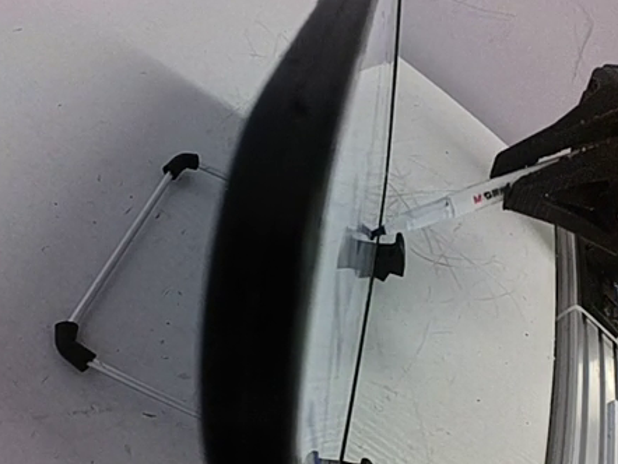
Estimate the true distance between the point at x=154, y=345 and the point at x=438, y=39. 592 millimeters
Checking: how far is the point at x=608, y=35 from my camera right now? 528 millimeters
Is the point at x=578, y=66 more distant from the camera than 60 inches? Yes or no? no
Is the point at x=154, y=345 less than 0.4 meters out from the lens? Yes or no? yes
